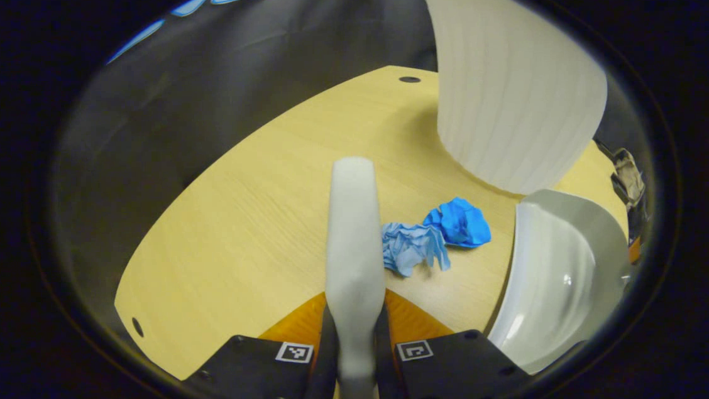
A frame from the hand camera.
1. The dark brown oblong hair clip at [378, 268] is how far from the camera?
I can't see the dark brown oblong hair clip here.
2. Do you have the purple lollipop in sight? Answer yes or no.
no
3. Report the point-to-point distance between the surface at [428, 201] and the surface at [373, 125].
approx. 6.6 inches
4. Under 4 inches from the camera, the worktop at [252, 221]? Answer yes or no.
no
